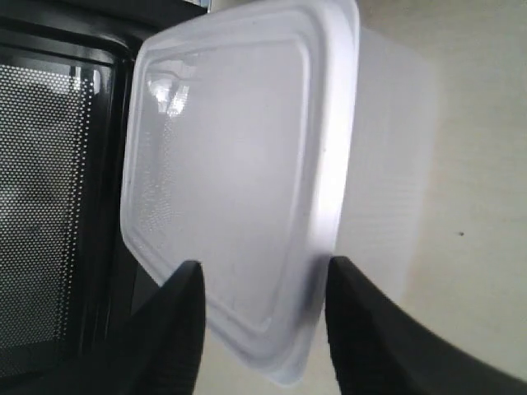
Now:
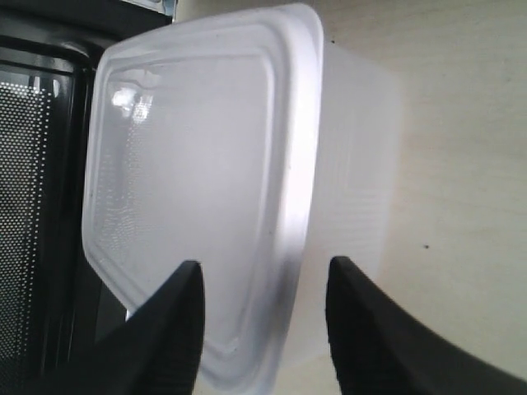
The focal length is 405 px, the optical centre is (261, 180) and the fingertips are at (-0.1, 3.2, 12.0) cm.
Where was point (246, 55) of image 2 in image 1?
[282, 41]
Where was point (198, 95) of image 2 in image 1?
[234, 81]
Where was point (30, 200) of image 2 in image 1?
[71, 191]
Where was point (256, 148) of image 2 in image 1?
[291, 132]
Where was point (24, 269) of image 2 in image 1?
[65, 257]
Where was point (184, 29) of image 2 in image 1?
[221, 17]
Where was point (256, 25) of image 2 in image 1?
[293, 11]
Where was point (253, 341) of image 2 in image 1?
[286, 323]
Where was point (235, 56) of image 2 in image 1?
[271, 42]
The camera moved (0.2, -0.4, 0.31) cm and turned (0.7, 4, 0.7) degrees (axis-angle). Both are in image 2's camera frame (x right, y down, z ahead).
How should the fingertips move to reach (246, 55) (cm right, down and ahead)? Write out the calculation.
Same point in image 1: (282, 41)
Lens distortion: small
With the camera's turn undone = (282, 41) rotated by (-0.7, -4, -0.7) degrees = (252, 47)
Disparity in y = 47 - 55 = -8 px, too small to triangulate
Estimated depth ≈ 14.0 cm
Right of the camera = (x - centre x) · depth / focal length = (246 - 261) · 14.0 / 405 = -0.5 cm
Down from the camera = (y - centre y) · depth / focal length = (55 - 180) · 14.0 / 405 = -4.3 cm
From the fingertips = (right, down, depth) - fingertips = (-0.5, -4.3, 14.0) - (-0.1, 3.2, 12.0) = (-0.4, -7.5, 2.0) cm
If I closed now, would that point be between the fingertips? no
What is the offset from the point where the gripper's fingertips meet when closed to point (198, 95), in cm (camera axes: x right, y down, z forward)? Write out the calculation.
Same point in image 1: (234, 81)
Lens distortion: small
With the camera's turn undone = (234, 81) rotated by (-0.7, -4, -0.7) degrees = (204, 86)
Disparity in y = 86 - 95 = -9 px, too small to triangulate
Estimated depth ≈ 16.4 cm
Right of the camera = (x - centre x) · depth / focal length = (198 - 261) · 16.4 / 405 = -2.6 cm
Down from the camera = (y - centre y) · depth / focal length = (95 - 180) · 16.4 / 405 = -3.4 cm
From the fingertips = (right, down, depth) - fingertips = (-2.6, -3.4, 16.4) - (-0.1, 3.2, 12.0) = (-2.5, -6.6, 4.4) cm
If I closed now, would that point be between the fingertips? no
